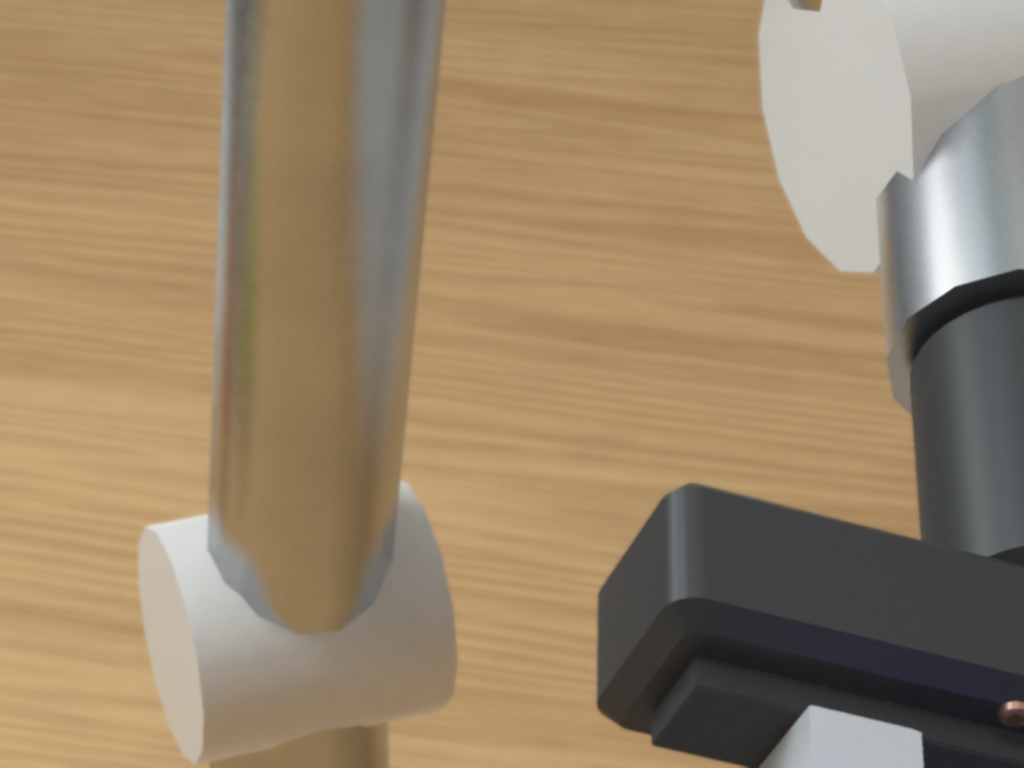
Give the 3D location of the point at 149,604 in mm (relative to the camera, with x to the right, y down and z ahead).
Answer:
(-98, 59, 834)

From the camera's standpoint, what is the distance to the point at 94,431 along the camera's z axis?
1122mm

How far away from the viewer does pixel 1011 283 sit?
517mm

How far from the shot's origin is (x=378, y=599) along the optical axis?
31.61 inches

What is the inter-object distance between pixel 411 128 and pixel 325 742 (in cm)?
20.1

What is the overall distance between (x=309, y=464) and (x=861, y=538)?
11.86 inches

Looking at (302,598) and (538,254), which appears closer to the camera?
(302,598)

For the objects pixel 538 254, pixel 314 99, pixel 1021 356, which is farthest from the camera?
pixel 538 254

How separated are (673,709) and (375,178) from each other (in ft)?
0.849

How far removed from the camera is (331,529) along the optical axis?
771mm

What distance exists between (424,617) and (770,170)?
0.538 m

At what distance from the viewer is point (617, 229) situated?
1.259 m

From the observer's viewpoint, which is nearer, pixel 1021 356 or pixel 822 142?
pixel 1021 356

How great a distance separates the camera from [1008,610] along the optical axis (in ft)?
1.545

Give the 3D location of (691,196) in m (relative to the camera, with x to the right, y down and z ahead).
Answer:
(0.074, -0.078, 1.284)

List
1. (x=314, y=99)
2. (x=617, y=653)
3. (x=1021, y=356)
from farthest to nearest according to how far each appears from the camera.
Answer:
(x=314, y=99), (x=1021, y=356), (x=617, y=653)

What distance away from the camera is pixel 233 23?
679 millimetres

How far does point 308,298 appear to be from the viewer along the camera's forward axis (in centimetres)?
71.6

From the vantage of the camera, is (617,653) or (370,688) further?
(370,688)

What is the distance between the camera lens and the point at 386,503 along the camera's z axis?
30.71 inches

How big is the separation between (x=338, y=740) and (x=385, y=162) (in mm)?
195

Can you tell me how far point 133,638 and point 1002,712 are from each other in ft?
1.920

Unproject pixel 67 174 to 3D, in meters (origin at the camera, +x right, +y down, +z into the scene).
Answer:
(-0.186, -0.088, 1.296)
